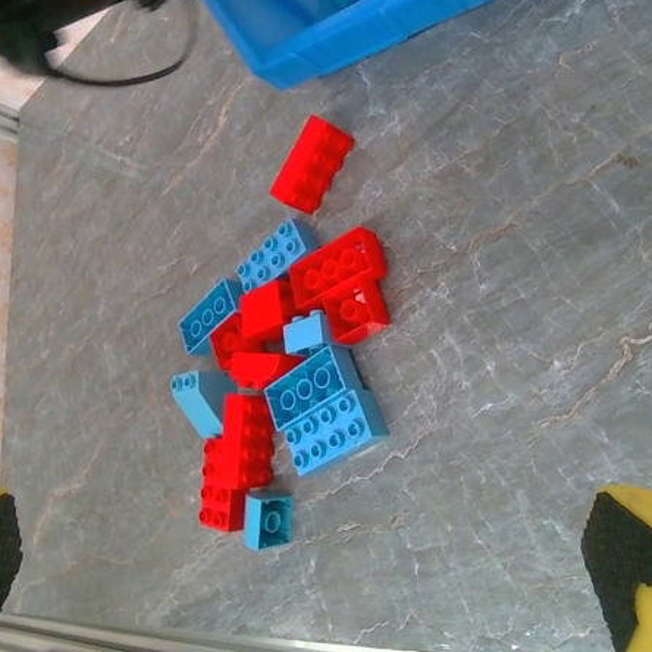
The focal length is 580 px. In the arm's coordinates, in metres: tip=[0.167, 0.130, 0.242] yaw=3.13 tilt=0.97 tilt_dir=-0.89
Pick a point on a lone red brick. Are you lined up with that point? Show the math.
Lone red brick: pixel (312, 162)
Where the gripper would land, going straight down: (646, 457)
Gap right in the image ≈ -0.176 m
Gap up in the image ≈ 0.193 m
Image right, in the arm's axes = (cos(yaw), sin(yaw)) = (cos(3.13), sin(3.13)) = (-1.000, 0.012)
Image up, in the arm's axes = (-sin(yaw), cos(yaw)) = (-0.012, -1.000)
Move = gap right × image right + gap up × image up = -0.176 × (-1.000, 0.012) + 0.193 × (-0.012, -1.000) = (0.174, -0.195) m
Target = tip + move = (0.167, 0.130) + (0.174, -0.195) = (0.341, -0.065) m
Distance to move = √(0.174² + (-0.195)²) = 0.261 m
Lined up (within 0.02 m)? 0.261 ≥ 0.02, so no
